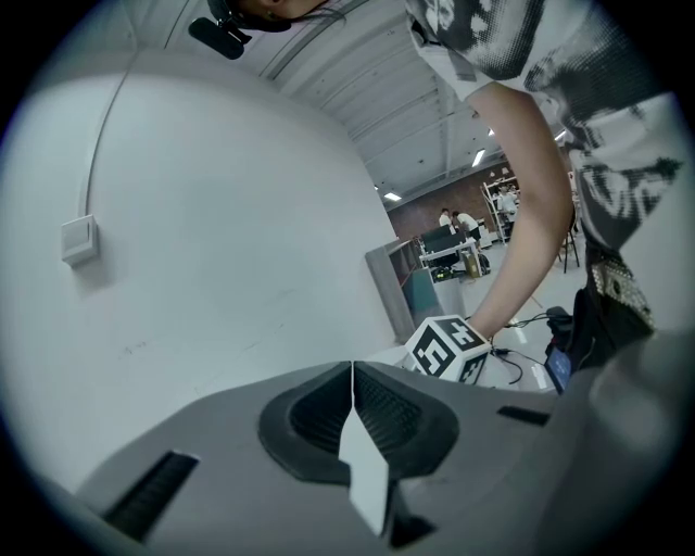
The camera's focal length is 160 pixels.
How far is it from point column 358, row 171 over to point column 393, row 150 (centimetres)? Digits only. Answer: 182
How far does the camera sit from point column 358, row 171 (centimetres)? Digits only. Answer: 143
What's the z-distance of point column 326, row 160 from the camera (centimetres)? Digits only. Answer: 100
